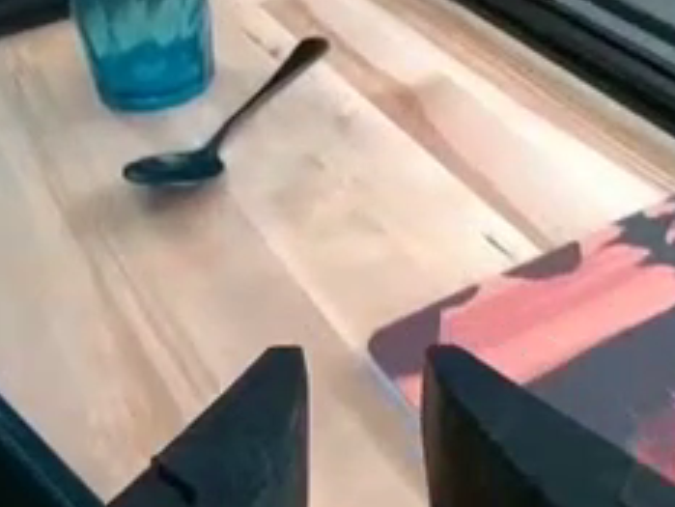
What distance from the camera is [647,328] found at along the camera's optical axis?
0.320 meters

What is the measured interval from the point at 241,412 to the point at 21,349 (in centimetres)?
27.4

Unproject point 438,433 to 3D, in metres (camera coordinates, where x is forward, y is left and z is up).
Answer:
(0.099, -0.010, -0.018)

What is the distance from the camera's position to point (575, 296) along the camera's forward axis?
1.092 feet

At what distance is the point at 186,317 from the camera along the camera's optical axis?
1.131 feet

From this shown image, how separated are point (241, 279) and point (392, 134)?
0.113m

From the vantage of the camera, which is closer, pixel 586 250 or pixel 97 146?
pixel 586 250

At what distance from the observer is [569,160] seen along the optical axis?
407mm

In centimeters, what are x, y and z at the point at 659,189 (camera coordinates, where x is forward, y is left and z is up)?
(38.5, -12.8, 2.6)

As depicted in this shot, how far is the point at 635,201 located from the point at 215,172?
174mm

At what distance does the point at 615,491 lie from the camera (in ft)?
0.238

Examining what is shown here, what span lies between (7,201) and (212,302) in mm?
123

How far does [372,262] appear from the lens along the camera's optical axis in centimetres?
36.4

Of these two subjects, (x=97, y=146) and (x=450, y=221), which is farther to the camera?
(x=97, y=146)

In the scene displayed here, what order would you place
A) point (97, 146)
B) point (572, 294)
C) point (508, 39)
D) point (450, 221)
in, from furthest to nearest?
point (508, 39), point (97, 146), point (450, 221), point (572, 294)

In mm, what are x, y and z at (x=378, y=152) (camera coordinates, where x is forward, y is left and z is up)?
(422, -17, 45)

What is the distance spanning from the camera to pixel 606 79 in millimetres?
454

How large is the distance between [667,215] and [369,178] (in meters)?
0.120

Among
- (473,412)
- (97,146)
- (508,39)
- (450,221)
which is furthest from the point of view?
(508,39)

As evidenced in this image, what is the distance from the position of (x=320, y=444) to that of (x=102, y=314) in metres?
0.103

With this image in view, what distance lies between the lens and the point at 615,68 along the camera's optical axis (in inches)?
17.67

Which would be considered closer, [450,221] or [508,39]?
[450,221]

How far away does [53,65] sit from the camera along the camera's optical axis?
19.96 inches
